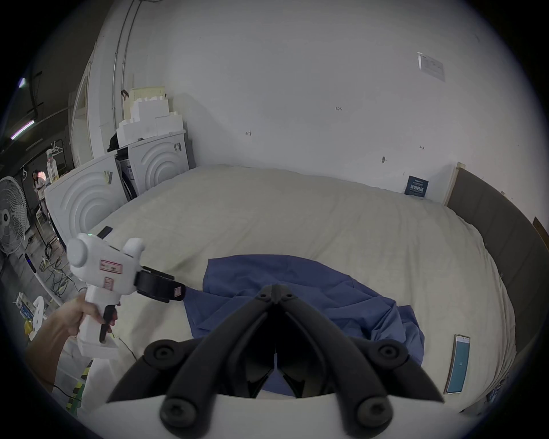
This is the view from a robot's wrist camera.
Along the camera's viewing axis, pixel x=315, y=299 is 302 mm out.
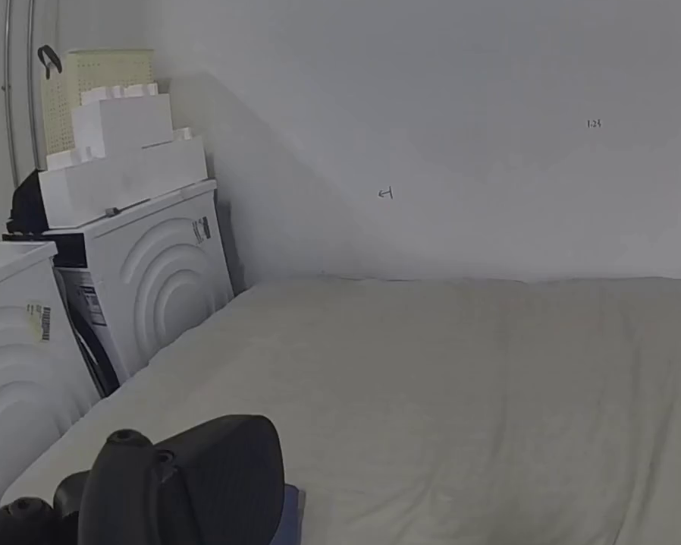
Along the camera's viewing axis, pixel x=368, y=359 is 923 mm out.
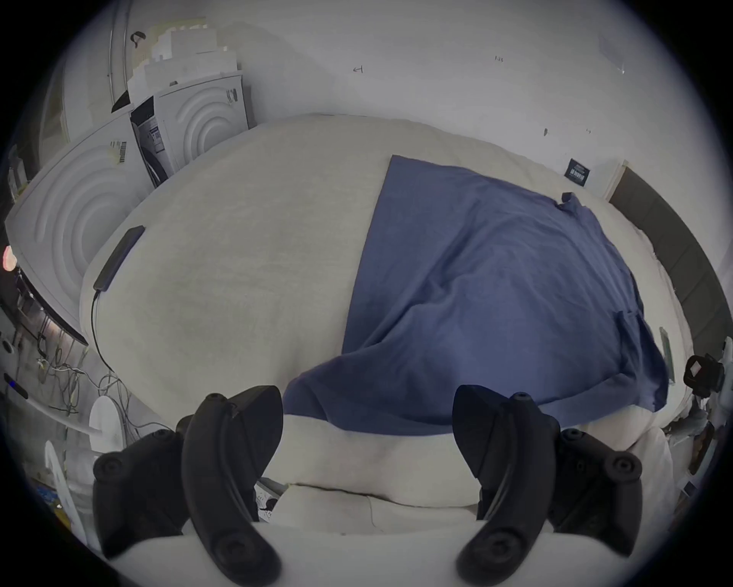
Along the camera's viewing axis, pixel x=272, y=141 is 501 mm out.
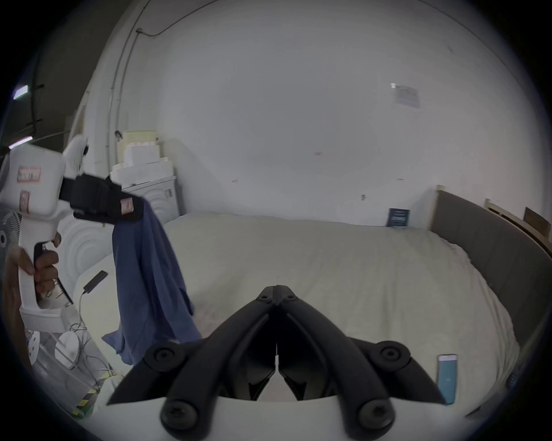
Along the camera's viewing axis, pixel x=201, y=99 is 1095 mm out.
